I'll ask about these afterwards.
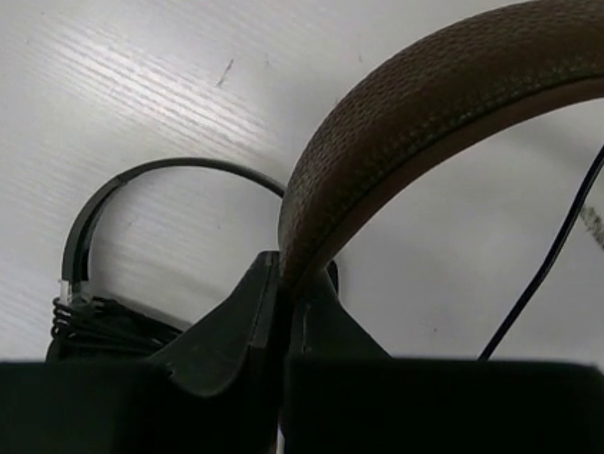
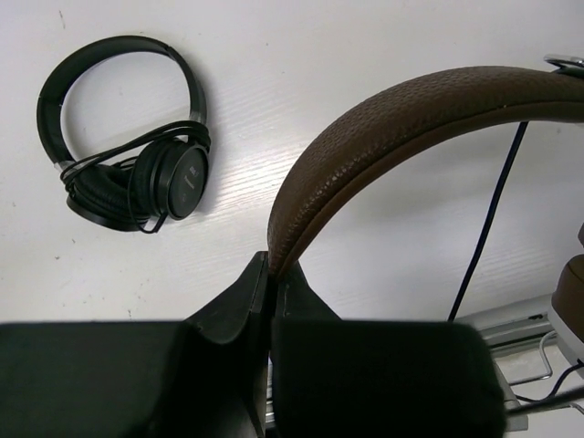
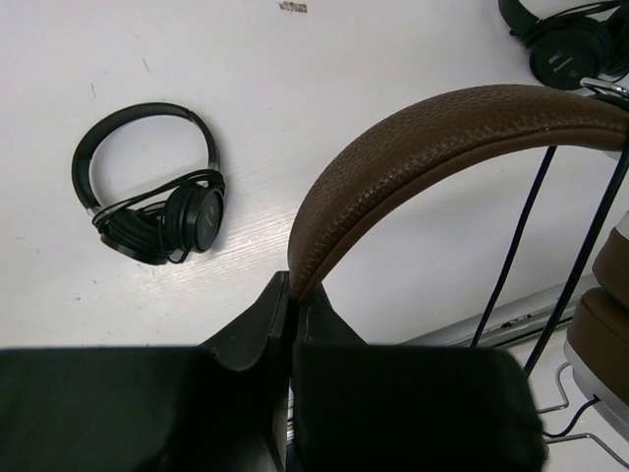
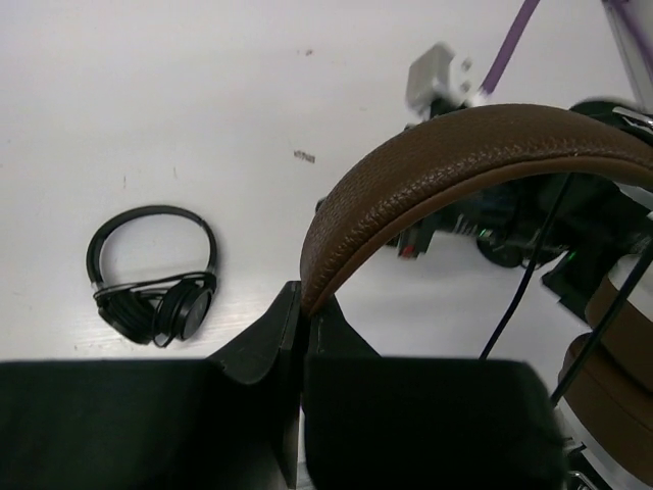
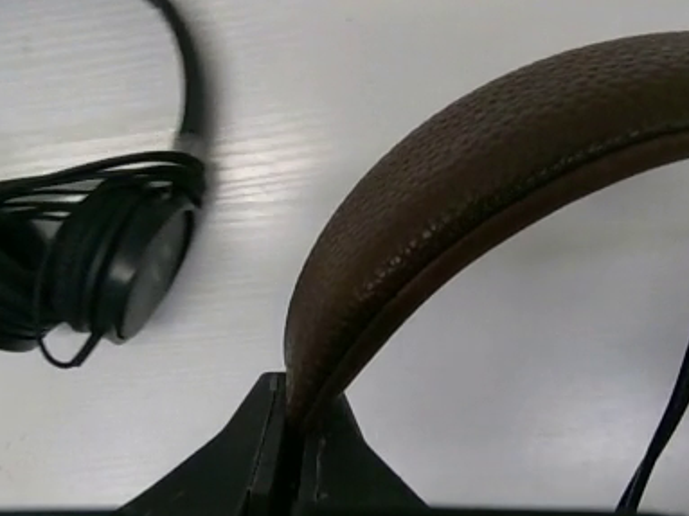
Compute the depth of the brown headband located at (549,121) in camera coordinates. Looks like 0.100 m.
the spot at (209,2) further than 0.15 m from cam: Yep
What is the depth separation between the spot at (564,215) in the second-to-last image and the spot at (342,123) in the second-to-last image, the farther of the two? Looks like 0.311 m.
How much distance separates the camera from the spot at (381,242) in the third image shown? The camera is 0.414 m from the spot at (381,242) in the third image shown.
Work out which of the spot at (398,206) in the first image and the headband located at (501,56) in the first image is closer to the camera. The headband located at (501,56) in the first image.
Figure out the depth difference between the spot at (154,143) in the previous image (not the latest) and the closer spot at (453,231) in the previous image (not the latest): Roughly 0.219 m.
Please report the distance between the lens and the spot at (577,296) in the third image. 0.411 m.
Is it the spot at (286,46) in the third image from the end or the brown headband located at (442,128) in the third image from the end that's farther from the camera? The spot at (286,46) in the third image from the end, it's more distant.
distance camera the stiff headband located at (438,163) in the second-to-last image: 0.094 m, roughly.
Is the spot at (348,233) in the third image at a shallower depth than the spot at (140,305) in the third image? Yep
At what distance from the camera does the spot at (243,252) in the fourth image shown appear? The spot at (243,252) in the fourth image shown sits about 0.515 m away.
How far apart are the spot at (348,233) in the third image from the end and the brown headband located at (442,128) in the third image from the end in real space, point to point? I'd say 0.035 m.
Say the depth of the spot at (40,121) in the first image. The spot at (40,121) in the first image sits about 0.315 m away.
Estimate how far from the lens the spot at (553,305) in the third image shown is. Looks like 0.413 m.
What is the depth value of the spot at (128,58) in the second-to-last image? 0.554 m or so.
